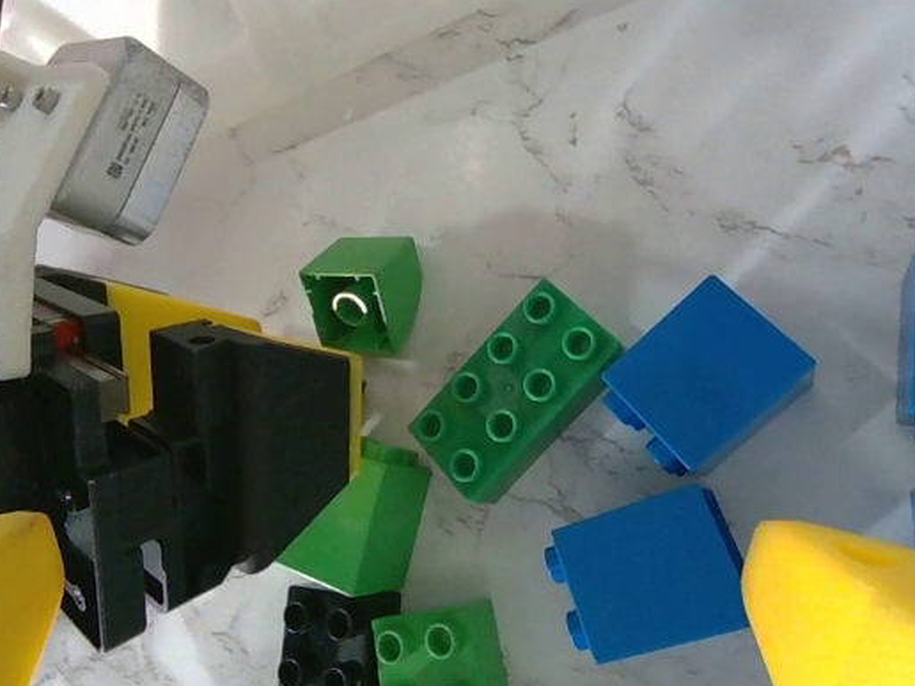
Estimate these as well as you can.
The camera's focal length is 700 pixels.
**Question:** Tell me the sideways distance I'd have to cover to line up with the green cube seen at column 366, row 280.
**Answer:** left: 0.013 metres

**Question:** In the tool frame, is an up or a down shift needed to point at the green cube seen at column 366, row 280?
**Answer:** down

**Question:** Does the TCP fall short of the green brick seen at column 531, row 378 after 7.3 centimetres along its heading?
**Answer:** yes

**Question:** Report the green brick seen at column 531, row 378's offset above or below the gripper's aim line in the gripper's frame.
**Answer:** down: 0.036 metres

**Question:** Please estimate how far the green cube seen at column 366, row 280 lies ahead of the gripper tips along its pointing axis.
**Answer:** 0.146 metres

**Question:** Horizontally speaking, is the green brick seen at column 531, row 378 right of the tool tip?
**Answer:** yes

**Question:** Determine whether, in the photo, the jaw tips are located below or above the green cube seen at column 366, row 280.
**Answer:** below

